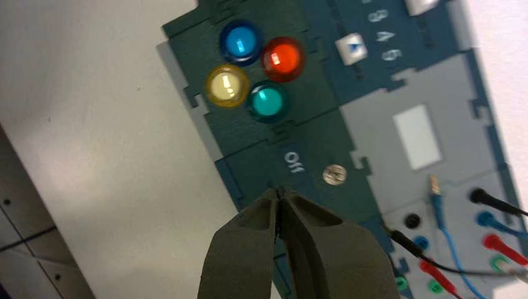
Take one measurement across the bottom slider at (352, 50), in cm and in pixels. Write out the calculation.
Actual size ≈ 1.9 cm
Edges: (346, 35), (357, 61)
Size in pixels = √((357 - 346)² + (61 - 35)²) = 28 px
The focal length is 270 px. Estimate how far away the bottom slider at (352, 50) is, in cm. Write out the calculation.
Depth = focal length × actual size / size in pixels = 270 × 1.9 / 28 = 18.3 cm
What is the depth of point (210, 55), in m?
0.198
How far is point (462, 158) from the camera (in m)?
0.212
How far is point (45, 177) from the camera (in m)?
0.314
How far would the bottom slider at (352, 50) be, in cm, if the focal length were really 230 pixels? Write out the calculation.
Depth = focal length × actual size / size in pixels = 230 × 1.9 / 28 = 15.6 cm
